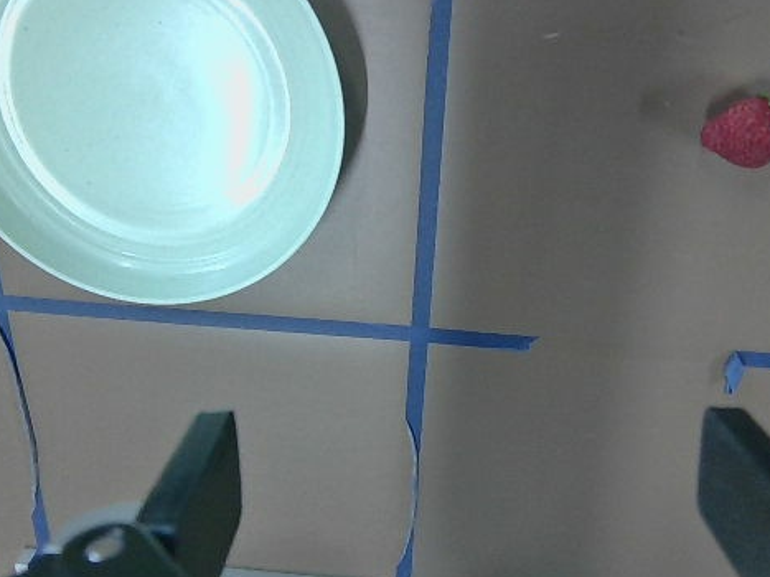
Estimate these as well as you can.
Counting only the direction the gripper points, the gripped strawberry at [752, 132] is ahead of the jaw tips by 18.9 centimetres.
In this image, the gripped strawberry at [752, 132] sits on the gripper's right.
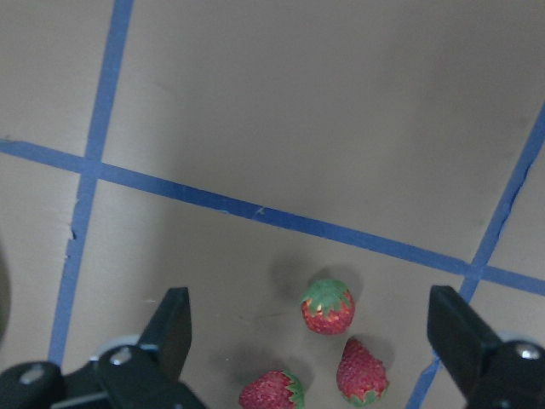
Counting only the direction the gripper points, the gripped strawberry at [278, 389] is ahead of the jaw tips by 6.2 centimetres.
In this image, the gripped strawberry at [278, 389] sits on the gripper's left.
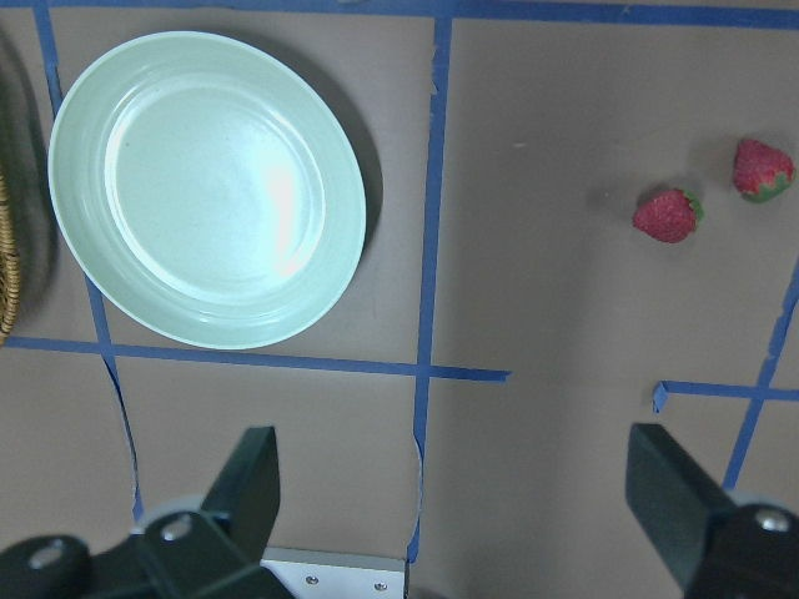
Counting only the direction the gripper points, the gripped strawberry at [669, 217] is ahead of the jaw tips by 19.2 centimetres.
In this image, the gripped strawberry at [669, 217] sits on the gripper's right.
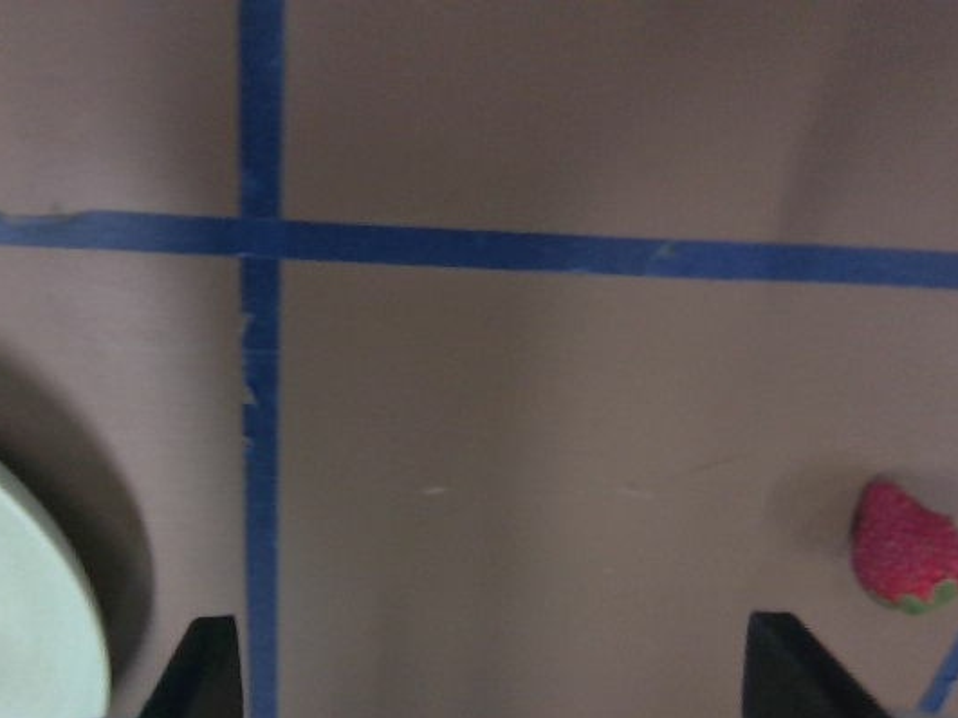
Counting only the direction the gripper points, the gripped strawberry at [910, 551] is ahead of the jaw tips by 7.7 centimetres.
In this image, the gripped strawberry at [910, 551] sits on the gripper's right.
